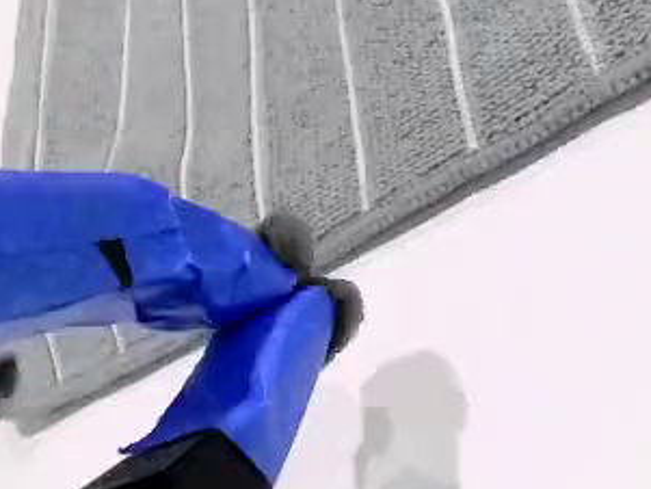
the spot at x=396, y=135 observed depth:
170 millimeters
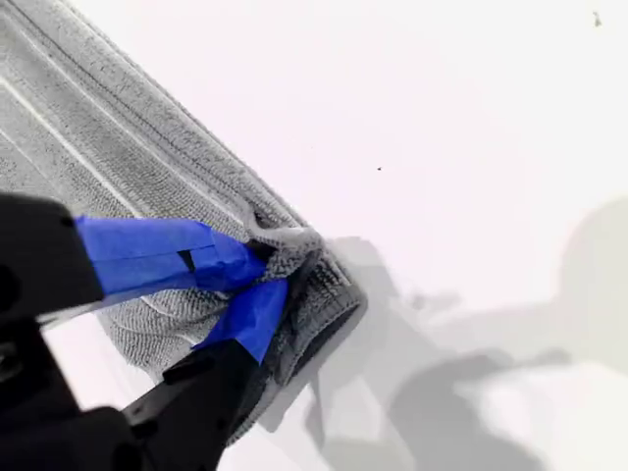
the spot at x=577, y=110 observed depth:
110 millimeters
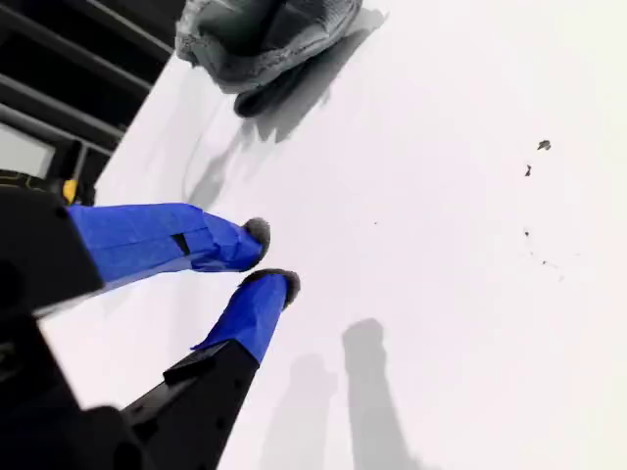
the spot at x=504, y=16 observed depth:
149 millimeters
